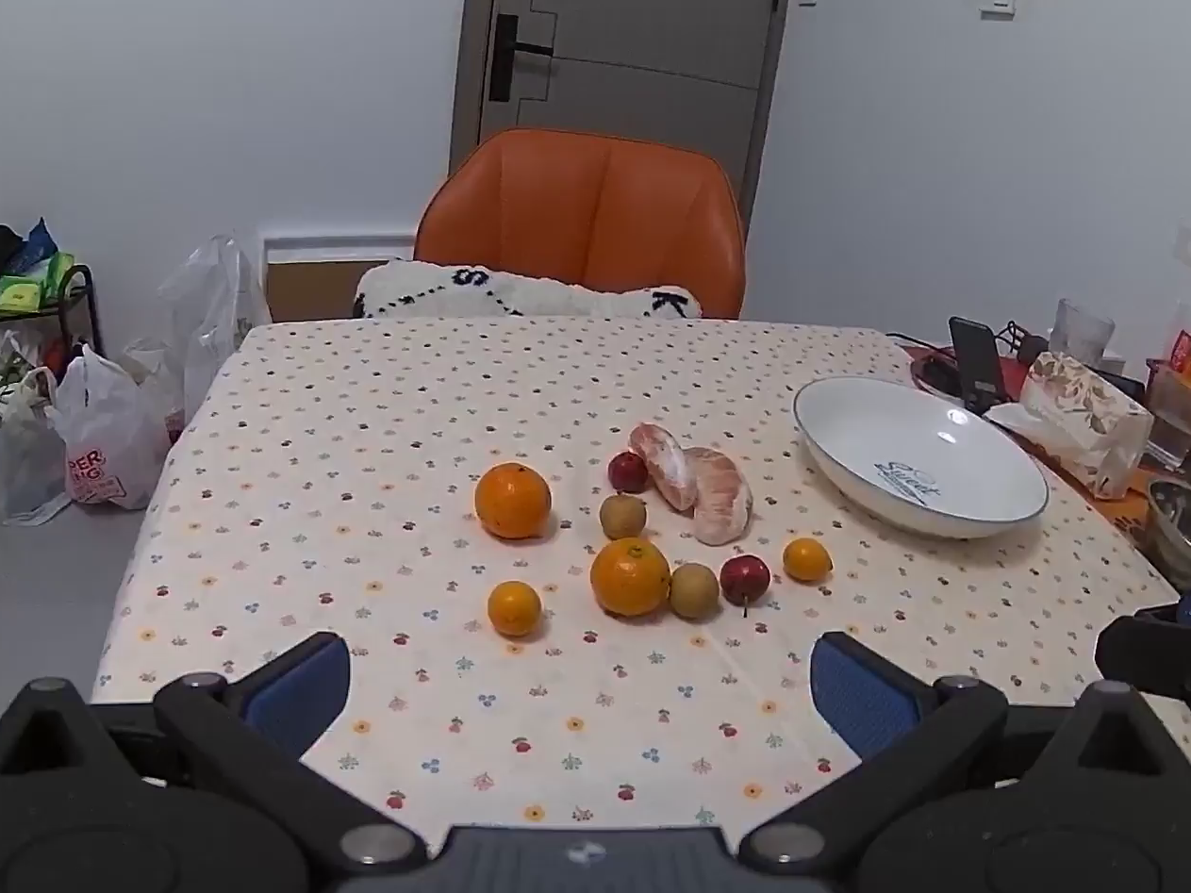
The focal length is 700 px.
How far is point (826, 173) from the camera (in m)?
1.593
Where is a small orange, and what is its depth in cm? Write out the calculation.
Position in the image: (513, 606)
Edges: (515, 581), (515, 639)
Apparent size = 639 - 581 = 58 px
Physical size ≈ 2.7 cm
Distance = focal length * physical size / apparent size = 700 * 2.7 / 58 = 32.6 cm
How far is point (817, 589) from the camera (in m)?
0.377
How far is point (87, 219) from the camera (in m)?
1.439
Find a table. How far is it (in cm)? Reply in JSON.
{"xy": [289, 503], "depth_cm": 38.6}
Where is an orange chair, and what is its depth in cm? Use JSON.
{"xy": [582, 220], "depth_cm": 100.0}
